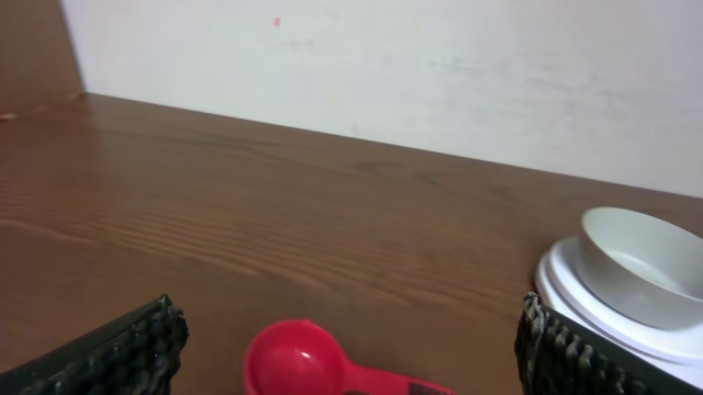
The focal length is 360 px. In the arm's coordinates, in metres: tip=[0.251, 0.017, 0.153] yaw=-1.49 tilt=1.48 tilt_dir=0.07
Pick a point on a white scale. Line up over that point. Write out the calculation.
White scale: at (670, 349)
Where the gripper would land: below the picture
Gap right in the picture ≈ 0.265 m
Gap up in the picture ≈ 0.109 m
Picture right, in the arm's axes = (cos(yaw), sin(yaw)) = (cos(-1.49), sin(-1.49)) = (0.081, -0.997)
Picture up, in the arm's axes = (-sin(yaw), cos(yaw)) = (0.997, 0.081)
Move = gap right * picture right + gap up * picture up = 0.265 * (0.081, -0.997) + 0.109 * (0.997, 0.081) = (0.130, -0.255) m
New position = tip + move = (0.251, 0.017) + (0.130, -0.255) = (0.381, -0.238) m
Distance to move = sqrt(0.130^2 + (-0.255)^2) = 0.286 m
Lined up before moving (within 0.02 m)? 0.286 >= 0.02, so no
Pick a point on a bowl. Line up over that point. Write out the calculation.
Bowl: at (638, 262)
Where the gripper would land: below the picture
Gap right in the picture ≈ 0.298 m
Gap up in the picture ≈ 0.201 m
Picture right, in the arm's axes = (cos(yaw), sin(yaw)) = (cos(-1.49), sin(-1.49)) = (0.081, -0.997)
Picture up, in the arm's axes = (-sin(yaw), cos(yaw)) = (0.997, 0.081)
Move = gap right * picture right + gap up * picture up = 0.298 * (0.081, -0.997) + 0.201 * (0.997, 0.081) = (0.225, -0.281) m
New position = tip + move = (0.251, 0.017) + (0.225, -0.281) = (0.476, -0.264) m
Distance to move = sqrt(0.225^2 + (-0.281)^2) = 0.360 m
Lined up before moving (within 0.02 m)? 0.360 >= 0.02, so no
